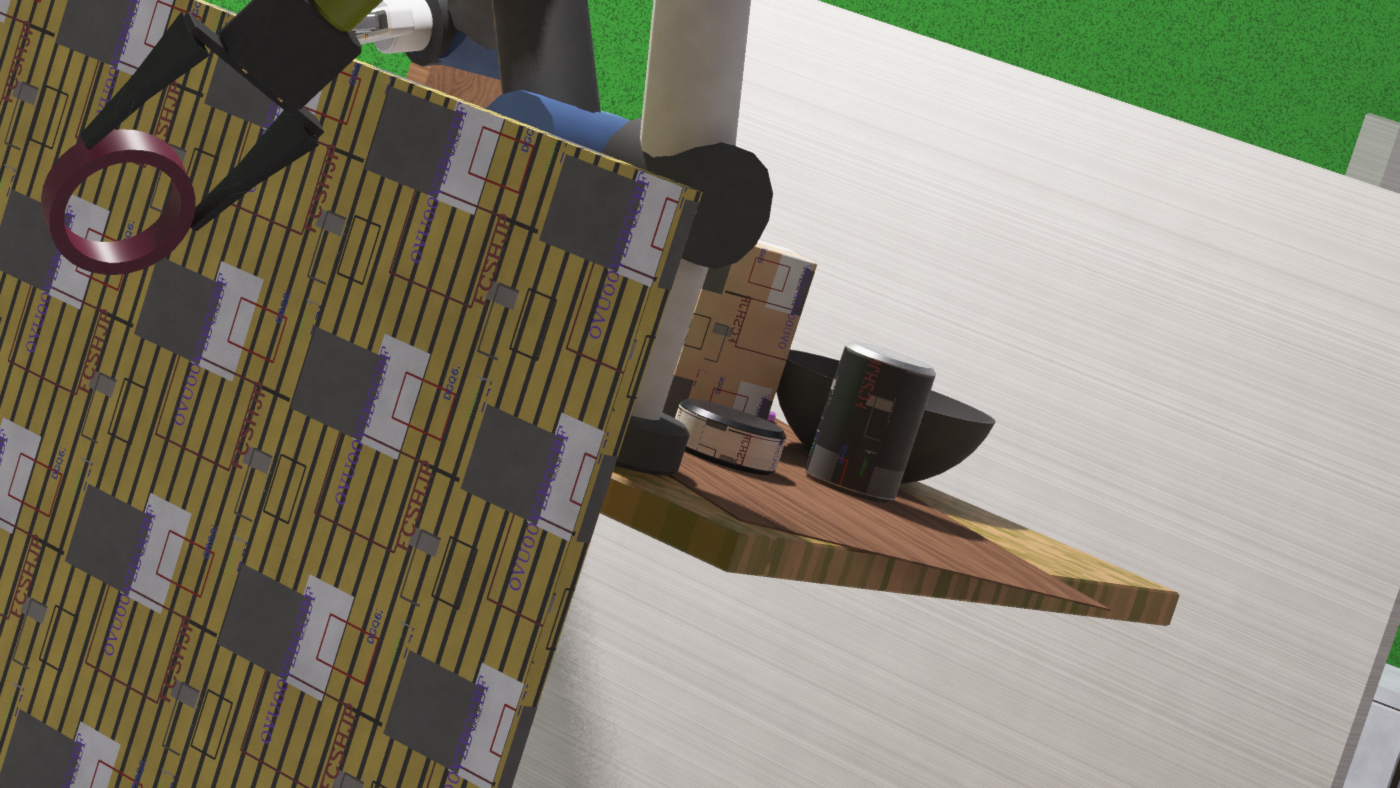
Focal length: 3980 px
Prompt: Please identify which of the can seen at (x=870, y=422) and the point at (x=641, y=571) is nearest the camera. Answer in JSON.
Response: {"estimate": "can seen at (x=870, y=422)"}

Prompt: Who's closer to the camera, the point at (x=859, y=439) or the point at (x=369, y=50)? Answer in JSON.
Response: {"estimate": "point at (x=859, y=439)"}

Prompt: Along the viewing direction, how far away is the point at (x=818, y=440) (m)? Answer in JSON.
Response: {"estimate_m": 3.07}

